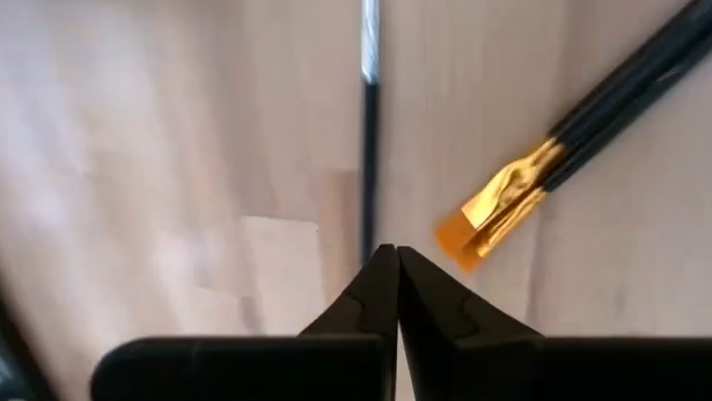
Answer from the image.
| the thin dark brush at pixel (368, 151) depth from viewpoint (millimeters) | 149 |
| the spot at (90, 12) vs the spot at (531, 183) farther | spot at (90, 12) |
| the thin dark brush at pixel (368, 151) distance from the orange-bristled dark brush at pixel (569, 126) (millimeters) | 71 |
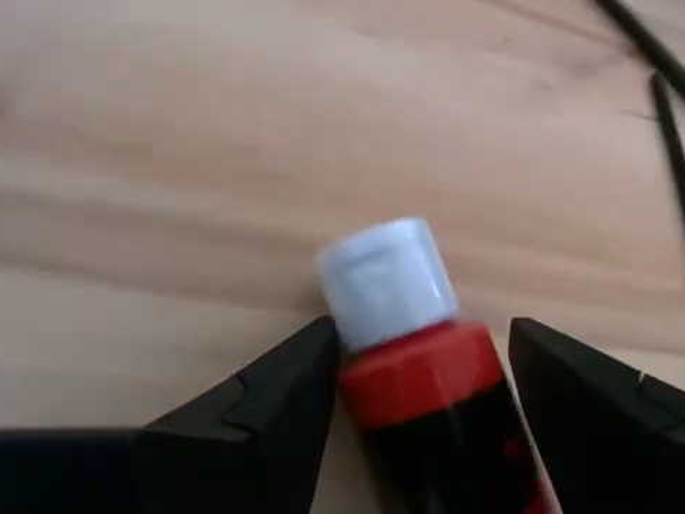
| the red paint bottle at pixel (415, 374) depth from viewpoint (millimeters) | 89 |
| the spot at (457, 226) vs the spot at (434, 276) farther | spot at (457, 226) |
| the red paint bottle at pixel (415, 374) distance from the spot at (464, 307) (millimeters) | 42 |
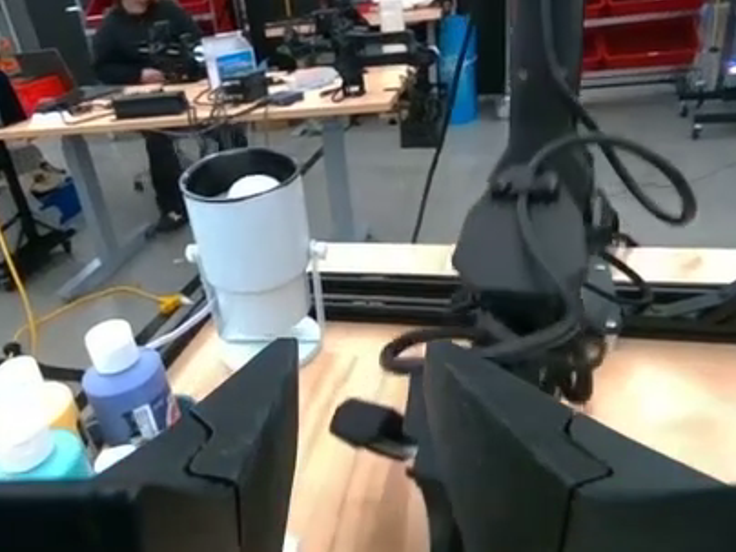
| the spot at (450, 476) depth from viewpoint (millimeters) | 94 |
| the bottles at pixel (97, 388) vs the person at pixel (141, 17) farther | person |
| the person at pixel (141, 17) distance from the bottles at pixel (97, 388) (millimeters) | 2516 |
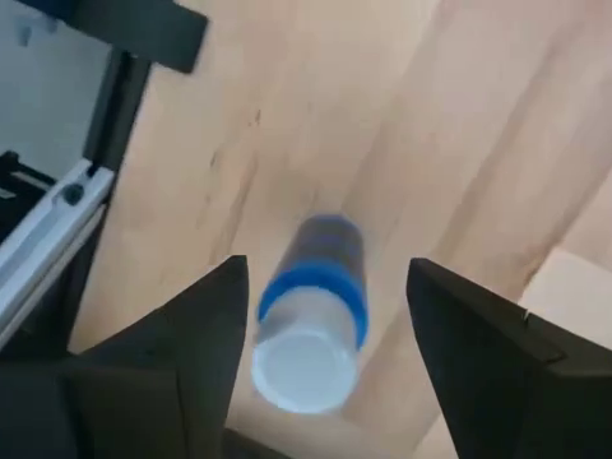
| the spot at (342, 379) depth from viewpoint (millimeters) | 88 |
| the spot at (502, 211) vs the white cap at pixel (311, 318) farther | spot at (502, 211) |
| the white cap at pixel (311, 318) distance from the spot at (502, 211) (millimeters) | 118 |
